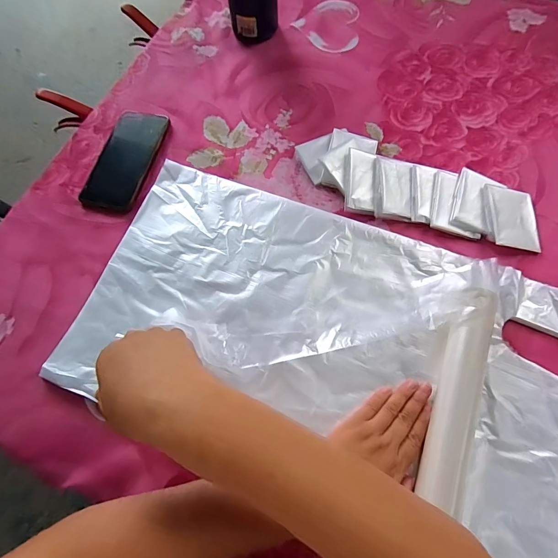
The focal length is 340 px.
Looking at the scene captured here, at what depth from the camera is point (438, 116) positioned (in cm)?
49.3

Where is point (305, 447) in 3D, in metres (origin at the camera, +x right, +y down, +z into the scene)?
(0.017, 0.106, 0.214)

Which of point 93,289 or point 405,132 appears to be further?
point 405,132

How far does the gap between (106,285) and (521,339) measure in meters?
0.482

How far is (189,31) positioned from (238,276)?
46.1cm

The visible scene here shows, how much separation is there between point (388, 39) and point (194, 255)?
474 millimetres

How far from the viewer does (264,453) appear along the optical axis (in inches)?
7.95

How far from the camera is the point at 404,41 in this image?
545 millimetres

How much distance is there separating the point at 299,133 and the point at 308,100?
6.3 cm

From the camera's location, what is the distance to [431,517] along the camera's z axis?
7.93 inches

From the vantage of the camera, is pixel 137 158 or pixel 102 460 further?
pixel 137 158

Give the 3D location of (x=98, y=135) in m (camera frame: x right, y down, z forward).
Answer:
(-0.271, -0.216, 0.508)

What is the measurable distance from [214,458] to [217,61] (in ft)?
1.904

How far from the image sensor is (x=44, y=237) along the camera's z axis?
44.7cm

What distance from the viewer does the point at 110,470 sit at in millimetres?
346

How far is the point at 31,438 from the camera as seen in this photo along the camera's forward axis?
1.207 feet

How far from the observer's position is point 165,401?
0.204 meters

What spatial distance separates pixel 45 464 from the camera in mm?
353

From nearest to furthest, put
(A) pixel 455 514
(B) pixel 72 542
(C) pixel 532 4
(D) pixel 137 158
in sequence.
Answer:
(B) pixel 72 542 < (A) pixel 455 514 < (D) pixel 137 158 < (C) pixel 532 4

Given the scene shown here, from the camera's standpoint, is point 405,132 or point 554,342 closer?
point 554,342

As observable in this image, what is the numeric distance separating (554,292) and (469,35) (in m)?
0.439

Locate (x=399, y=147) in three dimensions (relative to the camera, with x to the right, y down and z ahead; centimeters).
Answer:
(17.1, -18.6, 47.7)

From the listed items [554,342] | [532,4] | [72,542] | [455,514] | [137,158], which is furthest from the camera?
[532,4]
